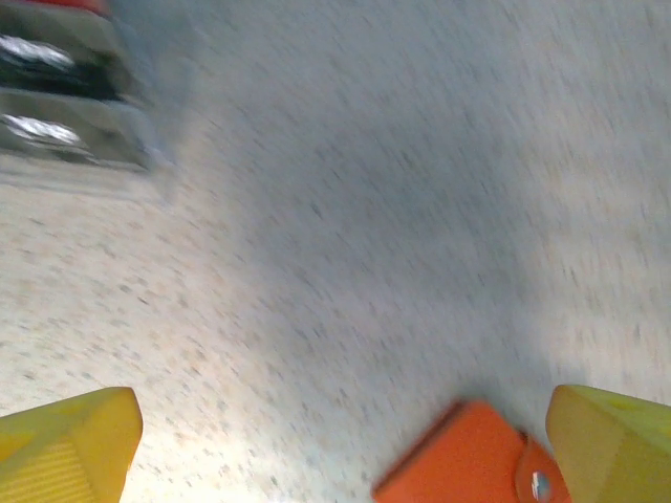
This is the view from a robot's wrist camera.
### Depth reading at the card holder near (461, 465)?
about 20.2 cm

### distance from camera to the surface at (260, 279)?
about 22.1 cm

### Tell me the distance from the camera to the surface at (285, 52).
about 23.6 cm

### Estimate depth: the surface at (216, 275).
about 22.0 cm

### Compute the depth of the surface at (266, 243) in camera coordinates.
about 22.3 cm

